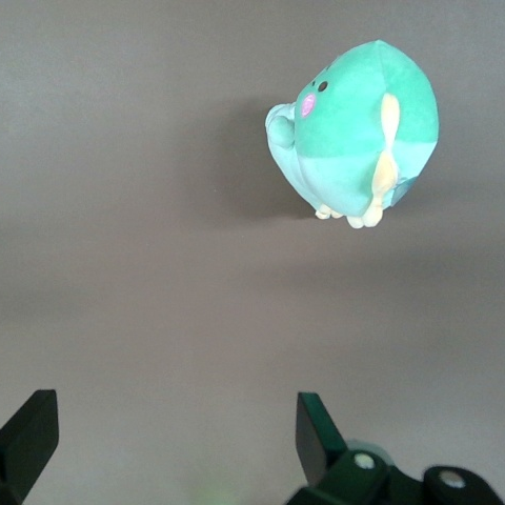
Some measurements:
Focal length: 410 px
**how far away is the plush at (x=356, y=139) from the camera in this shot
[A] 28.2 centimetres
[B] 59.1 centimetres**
[A]

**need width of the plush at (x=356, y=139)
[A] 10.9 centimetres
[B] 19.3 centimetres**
[A]

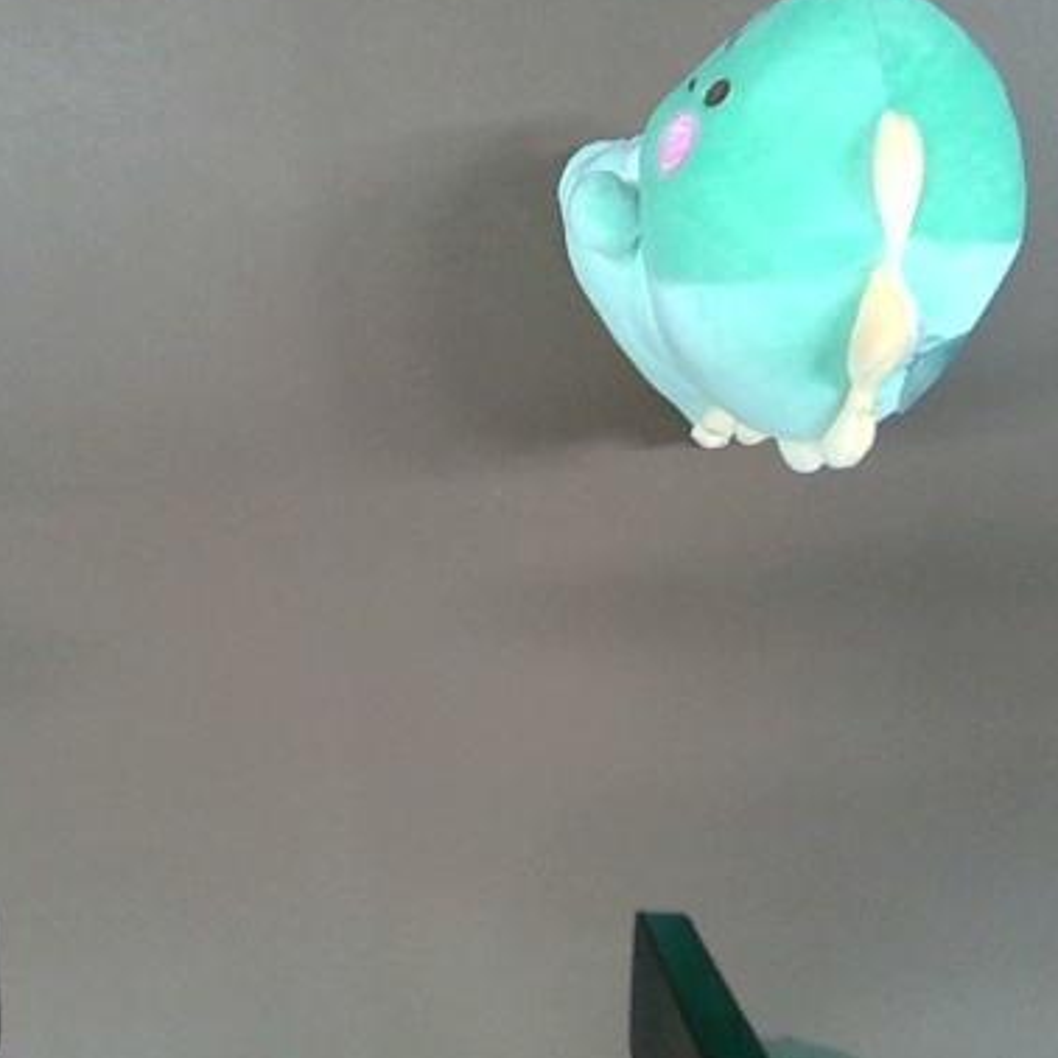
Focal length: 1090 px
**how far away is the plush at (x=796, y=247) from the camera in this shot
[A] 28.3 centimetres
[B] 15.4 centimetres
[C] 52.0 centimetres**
[A]

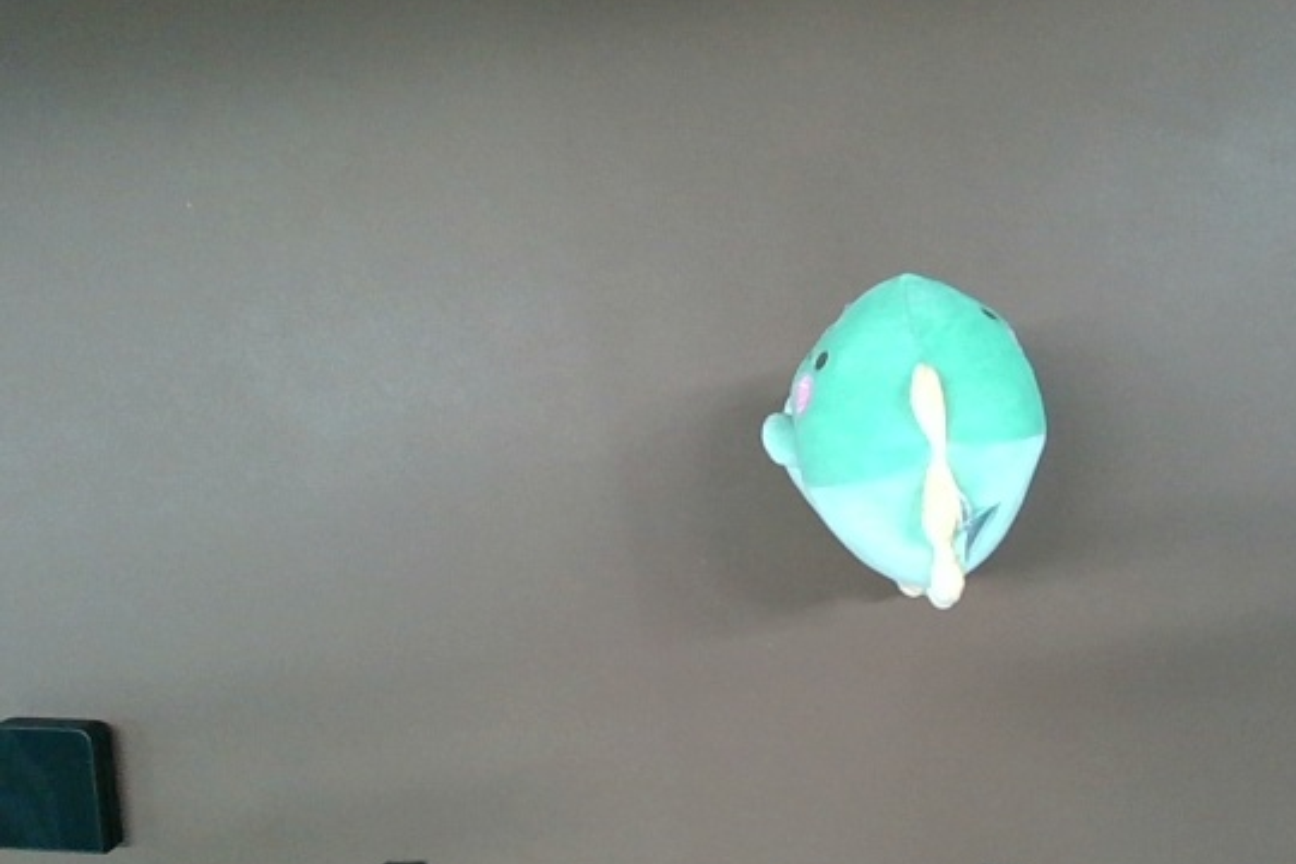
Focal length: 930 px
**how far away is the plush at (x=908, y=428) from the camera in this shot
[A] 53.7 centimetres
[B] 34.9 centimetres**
[B]

